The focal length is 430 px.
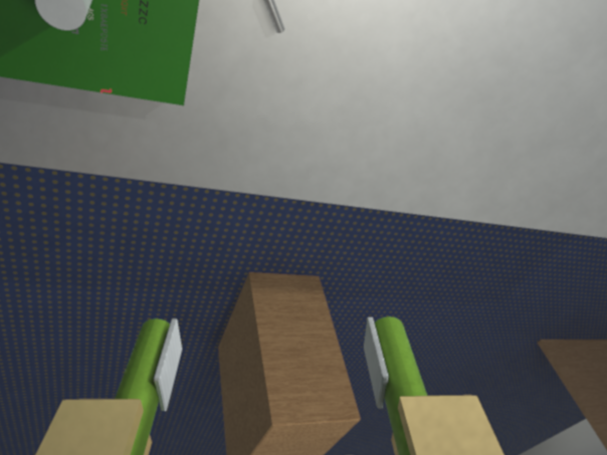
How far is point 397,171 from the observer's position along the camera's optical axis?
1.757 feet

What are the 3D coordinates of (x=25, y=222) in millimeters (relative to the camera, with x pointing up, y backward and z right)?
(15, -1246, -824)

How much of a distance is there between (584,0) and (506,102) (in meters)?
0.114

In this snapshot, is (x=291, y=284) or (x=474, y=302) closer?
(x=291, y=284)

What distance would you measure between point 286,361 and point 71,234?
0.793m

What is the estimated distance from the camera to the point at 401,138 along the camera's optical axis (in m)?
0.499

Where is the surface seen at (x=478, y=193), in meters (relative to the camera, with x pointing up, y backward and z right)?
(0.047, -0.599, 0.239)

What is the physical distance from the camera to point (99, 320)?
1.666 m

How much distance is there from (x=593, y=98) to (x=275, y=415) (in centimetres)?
112.2

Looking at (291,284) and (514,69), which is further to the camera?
(291,284)

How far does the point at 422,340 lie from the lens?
7.818 feet

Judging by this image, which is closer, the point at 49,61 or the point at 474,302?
the point at 49,61

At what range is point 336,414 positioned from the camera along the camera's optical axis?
1.354 m

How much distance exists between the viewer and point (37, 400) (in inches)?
79.17

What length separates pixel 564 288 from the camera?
227.0 centimetres

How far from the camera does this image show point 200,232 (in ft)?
4.690

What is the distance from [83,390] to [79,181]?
130.8 cm
